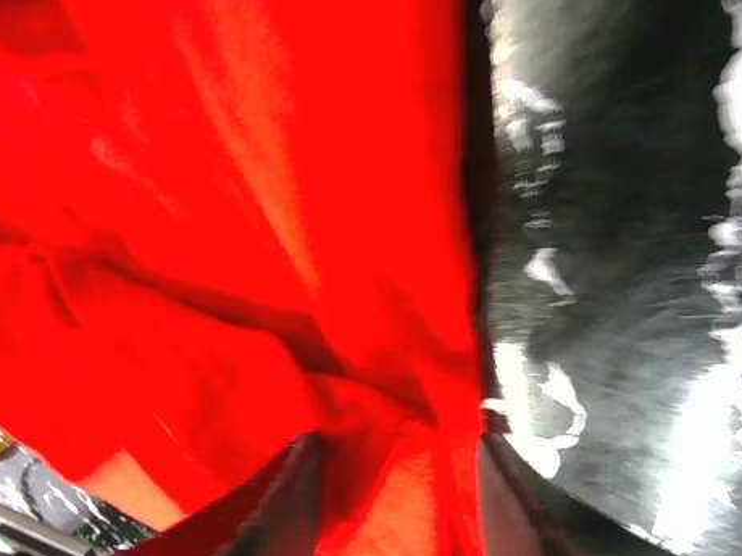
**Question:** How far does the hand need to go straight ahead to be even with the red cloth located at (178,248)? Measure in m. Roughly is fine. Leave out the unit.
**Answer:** 0.05

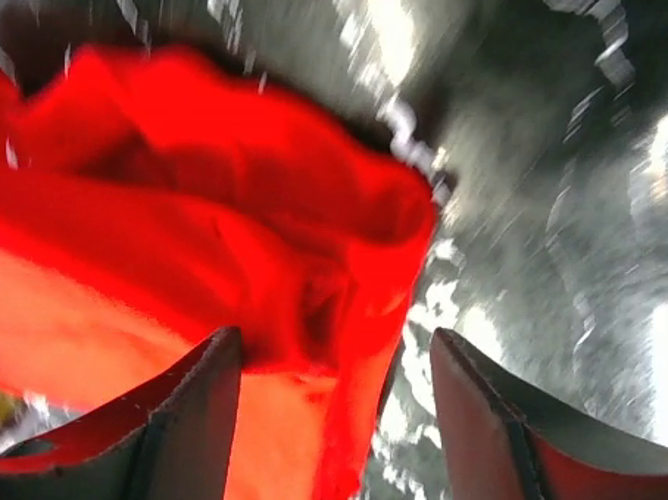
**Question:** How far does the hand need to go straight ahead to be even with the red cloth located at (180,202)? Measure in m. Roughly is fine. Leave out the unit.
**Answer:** 0.04

